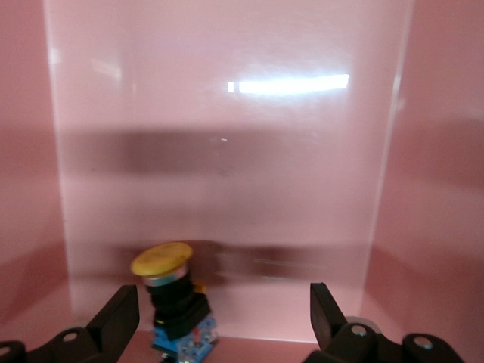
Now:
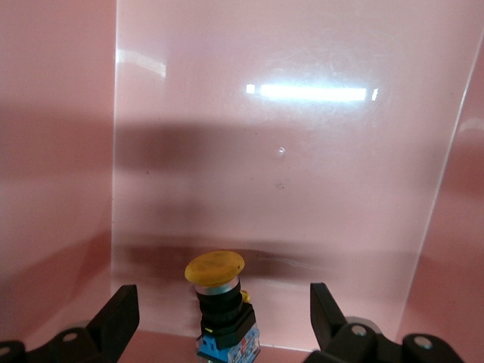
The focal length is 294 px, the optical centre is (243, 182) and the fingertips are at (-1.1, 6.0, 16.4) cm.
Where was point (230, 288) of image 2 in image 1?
[177, 278]
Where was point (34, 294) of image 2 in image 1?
out of view
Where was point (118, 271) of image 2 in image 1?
[74, 270]
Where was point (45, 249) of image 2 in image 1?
out of view
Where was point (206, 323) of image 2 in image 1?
[158, 315]
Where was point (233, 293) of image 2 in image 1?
[181, 283]
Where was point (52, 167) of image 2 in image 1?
out of view
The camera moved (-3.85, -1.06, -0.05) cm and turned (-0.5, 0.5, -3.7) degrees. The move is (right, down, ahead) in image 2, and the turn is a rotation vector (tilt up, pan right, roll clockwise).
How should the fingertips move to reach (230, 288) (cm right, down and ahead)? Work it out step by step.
Same point in image 1: (177, 278)
Lens distortion: small
With the camera's turn undone = (177, 278) rotated by (0.5, -0.5, 3.7) degrees = (169, 271)
Shift in x = 169 − 230 = -61 px
Pixels from centre = 169 − 243 = -74 px
Depth = (focal length × move right − pixels from centre × move ahead) ÷ shift = (294 × (-3.85) − (-74) × (-0.05)) ÷ (-61) = (-1131.9 − 3.7) ÷ (-61) = -1135.6 ÷ (-61) = 18.6 cm
Right of the camera = (x − centre x) × depth ÷ focal length = (230 − 243) × 18.6 ÷ 294 = -0.8 cm
Down from the camera = (y − centre y) × depth ÷ focal length = (288 − 182) × 18.6 ÷ 294 = 6.7 cm
From the fingertips = (right, down, depth) − fingertips = (-0.8, 6.7, 18.6) − (-1.1, 6.0, 16.4) = (0.3, 0.7, 2.2) cm
Between the fingers? no
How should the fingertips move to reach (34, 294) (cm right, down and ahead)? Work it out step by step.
Same point in image 1: out of view, so can't triangulate
Depth ≈ 14.6 cm
Right of the camera = (x − centre x) × depth ÷ focal length = (34 − 243) × 14.6 ÷ 294 = -10.4 cm
Down from the camera = (y − centre y) × depth ÷ focal length = (294 − 182) × 14.6 ÷ 294 = 5.6 cm
From the fingertips = (right, down, depth) − fingertips = (-10.4, 5.6, 14.6) − (-1.1, 6.0, 16.4) = (-9.3, -0.4, -1.8) cm
Between the fingers? no
